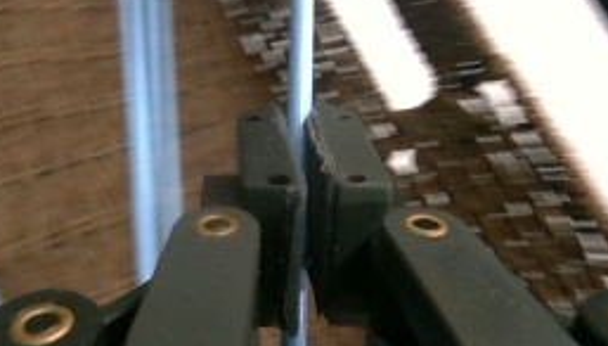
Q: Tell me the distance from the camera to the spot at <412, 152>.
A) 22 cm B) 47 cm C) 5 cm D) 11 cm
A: A
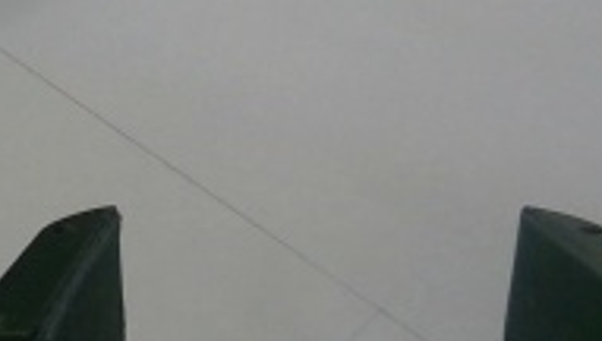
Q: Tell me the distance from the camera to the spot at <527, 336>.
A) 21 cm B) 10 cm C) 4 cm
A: B
